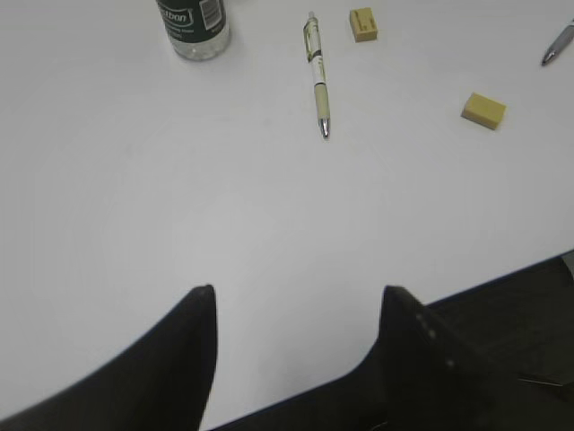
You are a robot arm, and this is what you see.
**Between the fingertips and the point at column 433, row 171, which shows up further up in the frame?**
the point at column 433, row 171

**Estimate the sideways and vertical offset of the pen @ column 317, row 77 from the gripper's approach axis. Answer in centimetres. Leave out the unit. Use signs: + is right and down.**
+2.4, -3.1

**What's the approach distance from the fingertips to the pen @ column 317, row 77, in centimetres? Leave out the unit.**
32.1

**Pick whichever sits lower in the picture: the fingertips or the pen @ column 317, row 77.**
the fingertips

